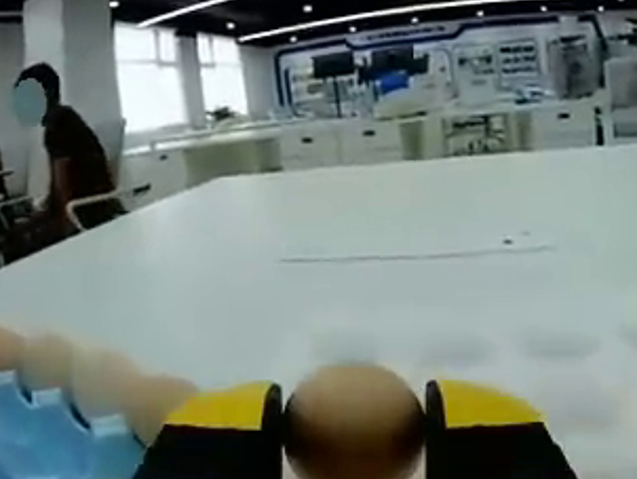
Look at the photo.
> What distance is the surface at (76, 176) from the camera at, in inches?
72.4 inches
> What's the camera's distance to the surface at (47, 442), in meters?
0.170 meters
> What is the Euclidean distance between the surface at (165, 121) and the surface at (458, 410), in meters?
5.922 meters
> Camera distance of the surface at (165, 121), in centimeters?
543.6 centimeters
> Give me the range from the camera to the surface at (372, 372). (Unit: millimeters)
114 millimeters
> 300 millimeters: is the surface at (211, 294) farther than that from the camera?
yes
